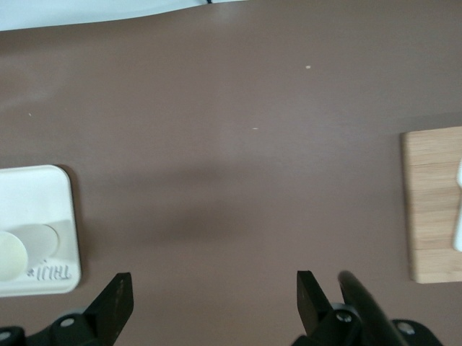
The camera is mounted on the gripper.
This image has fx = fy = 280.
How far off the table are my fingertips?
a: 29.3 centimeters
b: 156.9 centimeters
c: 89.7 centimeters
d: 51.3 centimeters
a
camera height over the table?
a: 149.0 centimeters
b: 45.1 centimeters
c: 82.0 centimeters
b
